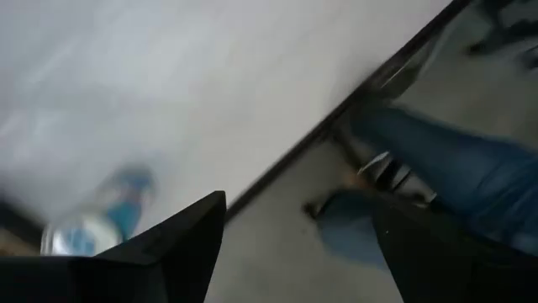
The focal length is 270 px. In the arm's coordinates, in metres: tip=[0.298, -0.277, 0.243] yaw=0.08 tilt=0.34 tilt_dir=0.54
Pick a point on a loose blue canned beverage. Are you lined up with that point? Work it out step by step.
Loose blue canned beverage: at (97, 220)
Going straight down, the gripper lands at: (220, 131)
Gap right in the picture ≈ -0.116 m
Gap up in the picture ≈ -0.055 m
Picture right, in the arm's axes = (cos(yaw), sin(yaw)) = (cos(0.08), sin(0.08)) = (0.997, 0.080)
Picture up, in the arm's axes = (-sin(yaw), cos(yaw)) = (-0.080, 0.997)
Move = gap right × picture right + gap up × picture up = -0.116 × (0.997, 0.080) + (-0.055) × (-0.080, 0.997) = (-0.111, -0.064) m
Goal = tip + move = (0.298, -0.277) + (-0.111, -0.064) = (0.187, -0.341) m
Distance to move = √((-0.111)² + (-0.064)²) = 0.128 m
Lined up (within 0.02 m)? 0.128 ≥ 0.02, so no
